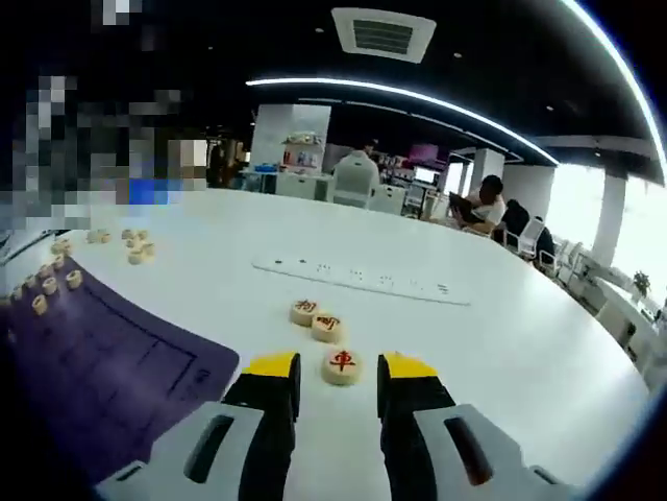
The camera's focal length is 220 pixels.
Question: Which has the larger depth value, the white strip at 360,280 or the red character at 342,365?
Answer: white strip

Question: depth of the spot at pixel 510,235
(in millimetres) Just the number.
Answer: 2371

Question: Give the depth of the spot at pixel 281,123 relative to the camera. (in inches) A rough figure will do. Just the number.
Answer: 174

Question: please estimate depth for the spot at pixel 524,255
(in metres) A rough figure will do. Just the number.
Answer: 2.22

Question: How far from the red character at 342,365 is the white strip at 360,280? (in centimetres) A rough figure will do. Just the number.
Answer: 15

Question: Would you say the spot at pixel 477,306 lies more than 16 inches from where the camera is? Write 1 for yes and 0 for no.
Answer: 0

